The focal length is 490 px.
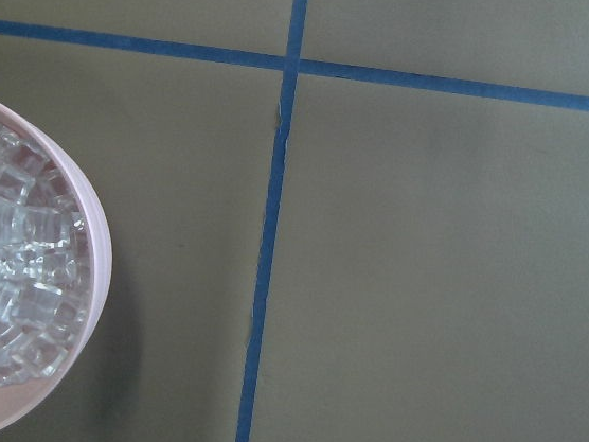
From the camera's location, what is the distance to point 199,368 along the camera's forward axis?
36.3cm

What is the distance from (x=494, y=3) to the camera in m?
0.345

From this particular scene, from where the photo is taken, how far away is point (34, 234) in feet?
0.999

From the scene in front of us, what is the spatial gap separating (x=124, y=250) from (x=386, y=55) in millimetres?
235

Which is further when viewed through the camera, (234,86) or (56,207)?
(234,86)

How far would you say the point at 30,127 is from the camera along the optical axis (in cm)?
26.1

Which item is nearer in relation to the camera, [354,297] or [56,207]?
[56,207]

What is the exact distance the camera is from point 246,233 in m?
0.357

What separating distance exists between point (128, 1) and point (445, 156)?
252 mm

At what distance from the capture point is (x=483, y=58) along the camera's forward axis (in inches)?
13.65

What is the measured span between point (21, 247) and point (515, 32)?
0.359 metres

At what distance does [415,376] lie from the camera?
1.177 ft

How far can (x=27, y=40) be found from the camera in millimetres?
356

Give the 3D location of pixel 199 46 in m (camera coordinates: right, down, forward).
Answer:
(-0.068, -0.125, 0.352)

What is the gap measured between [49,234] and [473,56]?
0.309 m

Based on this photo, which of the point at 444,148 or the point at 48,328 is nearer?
the point at 48,328

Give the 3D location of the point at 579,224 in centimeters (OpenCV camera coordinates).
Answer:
(20.8, 0.2, 35.0)

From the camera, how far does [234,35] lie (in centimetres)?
35.1

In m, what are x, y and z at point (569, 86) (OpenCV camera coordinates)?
(0.197, -0.097, 0.346)

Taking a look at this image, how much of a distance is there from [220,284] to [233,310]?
2.1 cm

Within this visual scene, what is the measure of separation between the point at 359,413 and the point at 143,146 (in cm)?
25.1
